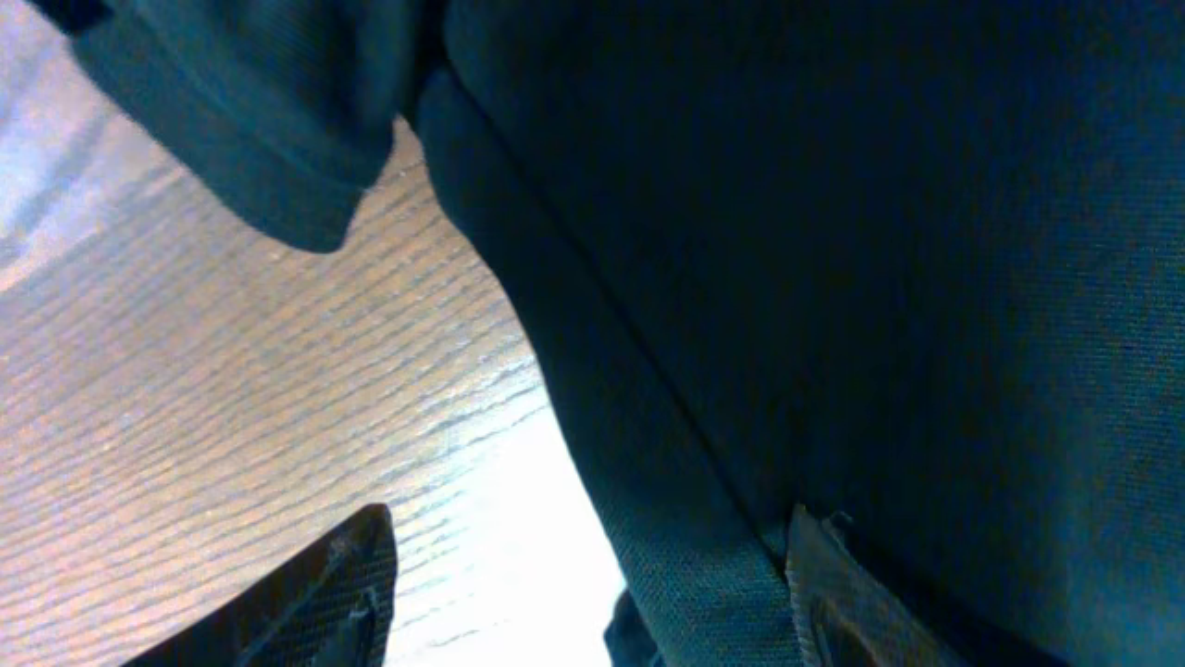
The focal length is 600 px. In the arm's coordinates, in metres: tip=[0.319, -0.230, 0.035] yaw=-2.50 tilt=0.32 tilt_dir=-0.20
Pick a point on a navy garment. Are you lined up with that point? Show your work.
Navy garment: pixel (817, 210)
Where the gripper would land: (605, 503)
Gap right in the image ≈ 0.037 m
Gap up in the image ≈ 0.053 m
Image right, in the arm's axes = (cos(yaw), sin(yaw)) = (cos(-2.50), sin(-2.50)) = (-0.801, -0.598)
Image up, in the arm's axes = (-sin(yaw), cos(yaw)) = (0.598, -0.801)
Move = gap right × image right + gap up × image up = 0.037 × (-0.801, -0.598) + 0.053 × (0.598, -0.801) = (0.002, -0.065) m
Target = tip + move = (0.319, -0.230) + (0.002, -0.065) = (0.321, -0.295) m
Length of the move = √(0.002² + (-0.065)²) = 0.065 m
Lined up (within 0.02 m)? 0.065 ≥ 0.02, so no
